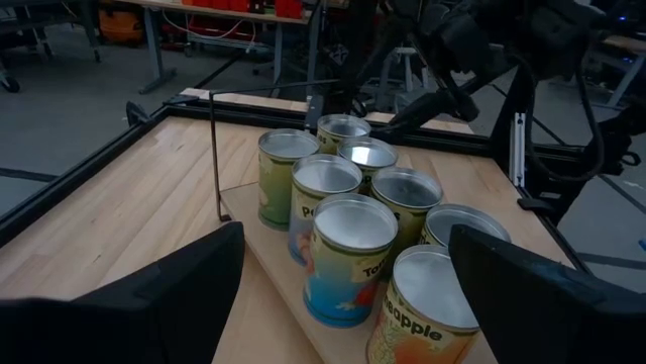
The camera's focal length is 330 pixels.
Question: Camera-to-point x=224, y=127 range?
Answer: Depth: 27.3 in.

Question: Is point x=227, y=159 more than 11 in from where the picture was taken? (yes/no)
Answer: yes

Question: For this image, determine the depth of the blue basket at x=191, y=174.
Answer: I don't see the blue basket anywhere in the frame.

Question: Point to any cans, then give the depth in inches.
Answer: x=347, y=243, 9.5 in

